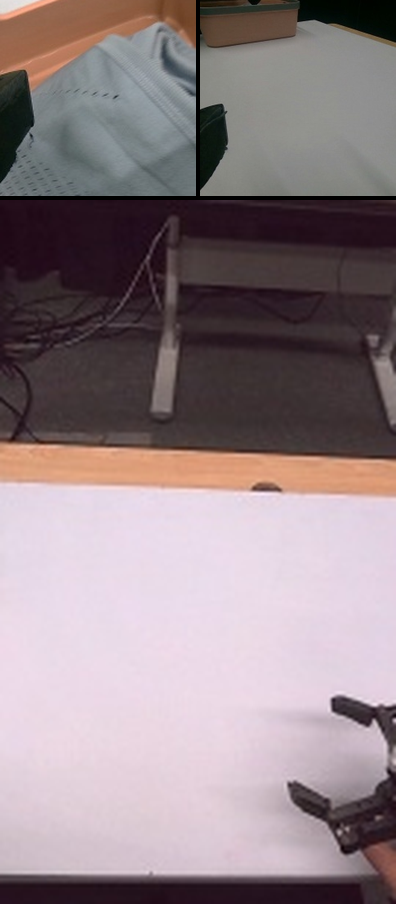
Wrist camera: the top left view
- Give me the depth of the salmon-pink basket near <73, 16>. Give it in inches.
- 7.5 inches
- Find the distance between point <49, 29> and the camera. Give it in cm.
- 19.4 centimeters
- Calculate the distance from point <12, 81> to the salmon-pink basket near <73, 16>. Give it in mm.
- 123 millimeters
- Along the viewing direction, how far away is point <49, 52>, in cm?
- 21.2 centimeters
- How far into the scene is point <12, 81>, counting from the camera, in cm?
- 8.3 centimeters
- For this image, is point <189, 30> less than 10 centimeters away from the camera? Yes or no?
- no
